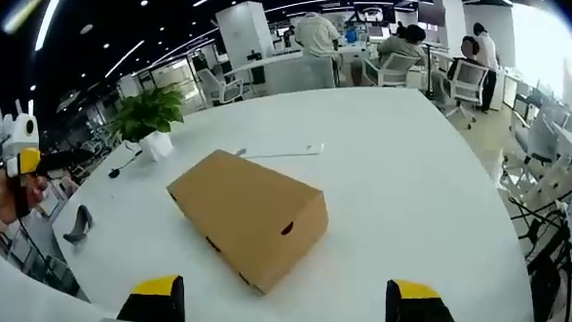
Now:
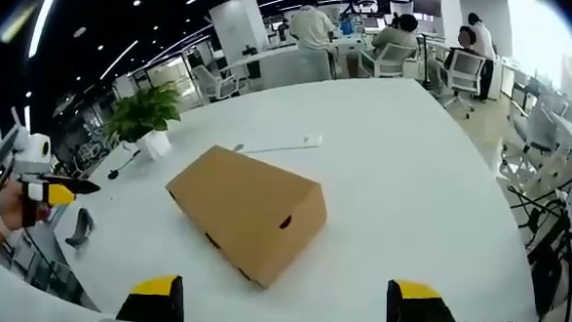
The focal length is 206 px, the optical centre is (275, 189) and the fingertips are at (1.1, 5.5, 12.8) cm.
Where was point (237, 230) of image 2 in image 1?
[238, 234]
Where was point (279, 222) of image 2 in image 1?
[281, 228]
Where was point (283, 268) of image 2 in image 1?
[283, 274]
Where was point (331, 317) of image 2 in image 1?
out of view
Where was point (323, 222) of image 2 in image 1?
[324, 229]
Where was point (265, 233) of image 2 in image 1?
[266, 239]
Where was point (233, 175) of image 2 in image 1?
[235, 179]
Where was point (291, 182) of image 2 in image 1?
[294, 189]
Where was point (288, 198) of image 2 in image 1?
[291, 205]
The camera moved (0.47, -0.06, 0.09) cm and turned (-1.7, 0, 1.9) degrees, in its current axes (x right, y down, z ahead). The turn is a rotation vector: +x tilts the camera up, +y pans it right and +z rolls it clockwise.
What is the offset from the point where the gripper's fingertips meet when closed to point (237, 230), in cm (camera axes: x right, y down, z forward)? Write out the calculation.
Match in image 1: (238, 234)
Lens distortion: small
With the camera's turn undone = (238, 234) rotated by (1.7, 0, -1.9) degrees = (240, 229)
Parallax in x = 240 - 237 = 3 px, too small to triangulate
Estimated depth ≈ 26.1 cm
Right of the camera ≈ -5.0 cm
Down from the camera ≈ 5.4 cm
From the fingertips = (right, down, depth) - fingertips = (-5.0, 5.4, 26.1) - (1.1, 5.5, 12.8) = (-6.1, -0.1, 13.3) cm
Would closing now pinch that exact spot? no
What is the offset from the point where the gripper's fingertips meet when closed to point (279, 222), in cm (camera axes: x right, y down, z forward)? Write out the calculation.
Match in image 1: (281, 228)
Lens distortion: small
With the camera's turn undone = (281, 228) rotated by (1.7, 0, -1.9) degrees = (282, 221)
Parallax in x = 282 - 279 = 3 px, too small to triangulate
Estimated depth ≈ 25.2 cm
Right of the camera = (x - centre x) * depth / focal length = (279 - 275) * 25.2 / 206 = 0.5 cm
Down from the camera = (y - centre y) * depth / focal length = (222 - 189) * 25.2 / 206 = 4.0 cm
From the fingertips = (right, down, depth) - fingertips = (0.5, 4.0, 25.2) - (1.1, 5.5, 12.8) = (-0.6, -1.5, 12.4) cm
Would closing now pinch that exact spot? no
